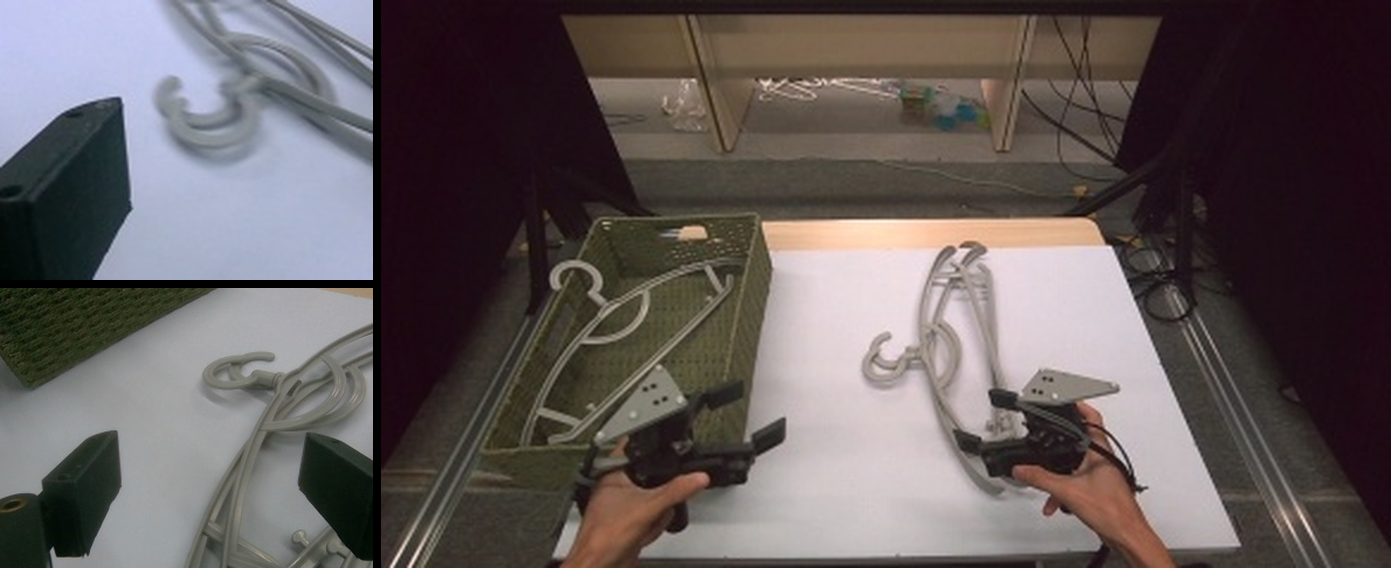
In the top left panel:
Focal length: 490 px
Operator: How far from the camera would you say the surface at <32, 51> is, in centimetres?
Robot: 40.4 centimetres
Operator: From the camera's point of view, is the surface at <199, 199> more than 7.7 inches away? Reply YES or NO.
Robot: YES
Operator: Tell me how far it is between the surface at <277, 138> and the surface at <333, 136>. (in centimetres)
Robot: 4.7 centimetres
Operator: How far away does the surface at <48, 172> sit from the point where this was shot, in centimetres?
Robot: 7.6 centimetres
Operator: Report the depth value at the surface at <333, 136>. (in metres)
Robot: 0.366 metres
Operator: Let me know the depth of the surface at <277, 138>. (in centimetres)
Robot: 35.8 centimetres
